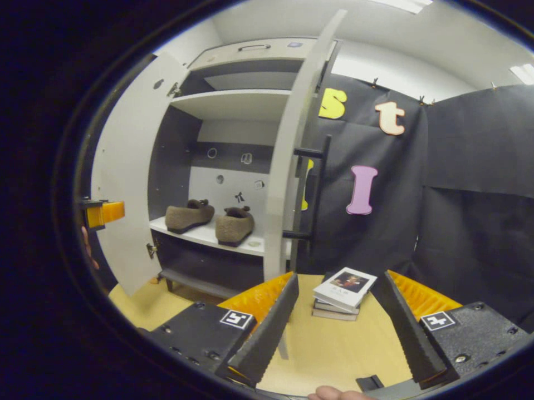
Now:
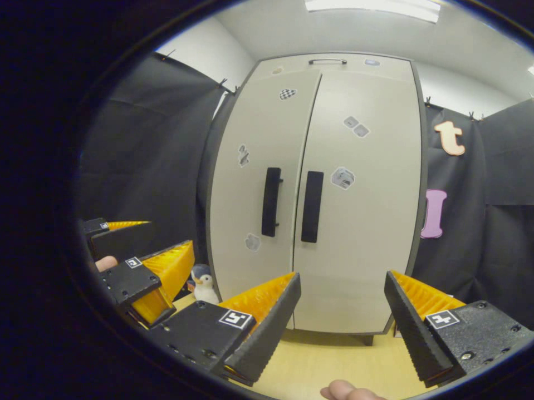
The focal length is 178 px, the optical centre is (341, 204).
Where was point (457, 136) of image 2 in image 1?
[398, 116]
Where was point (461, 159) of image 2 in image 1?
[398, 139]
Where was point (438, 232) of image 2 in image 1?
[367, 209]
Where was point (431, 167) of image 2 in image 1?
[364, 144]
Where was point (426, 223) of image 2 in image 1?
[353, 199]
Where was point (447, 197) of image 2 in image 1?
[378, 174]
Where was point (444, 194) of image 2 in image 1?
[374, 172]
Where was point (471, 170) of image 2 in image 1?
[411, 151]
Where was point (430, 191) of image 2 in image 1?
[358, 166]
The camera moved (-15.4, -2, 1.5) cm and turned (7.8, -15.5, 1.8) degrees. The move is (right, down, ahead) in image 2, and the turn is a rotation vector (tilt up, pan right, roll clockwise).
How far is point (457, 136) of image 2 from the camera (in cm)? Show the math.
Same point in image 1: (398, 116)
Lens distortion: too large to triangulate
Depth ≈ 91.6 cm
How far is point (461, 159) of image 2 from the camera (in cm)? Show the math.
Same point in image 1: (398, 139)
Lens distortion: too large to triangulate
Depth ≈ 92.0 cm
